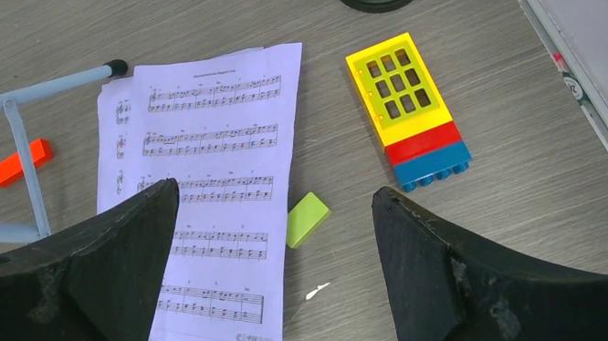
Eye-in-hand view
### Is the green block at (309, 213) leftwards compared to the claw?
No.

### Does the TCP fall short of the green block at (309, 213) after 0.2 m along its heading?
No.

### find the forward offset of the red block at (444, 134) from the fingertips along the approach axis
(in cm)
14.8

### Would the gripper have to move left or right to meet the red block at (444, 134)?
right

